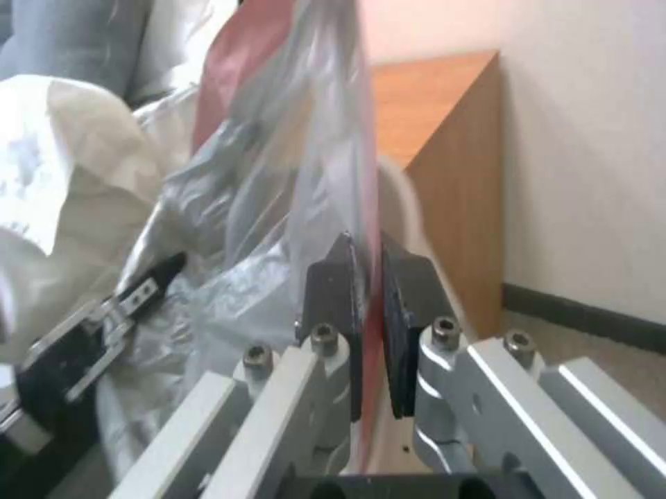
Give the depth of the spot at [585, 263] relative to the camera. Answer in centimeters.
The depth is 63.7 cm.
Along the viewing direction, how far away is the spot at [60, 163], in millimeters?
Estimated at 318 mm.
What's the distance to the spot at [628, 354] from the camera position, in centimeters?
The spot at [628, 354] sits about 63.9 cm away.
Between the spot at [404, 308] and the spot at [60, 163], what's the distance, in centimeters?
Somewhere around 36.3 cm.
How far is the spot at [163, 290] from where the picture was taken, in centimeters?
Approximately 24.7 cm.
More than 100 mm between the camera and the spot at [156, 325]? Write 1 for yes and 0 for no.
1
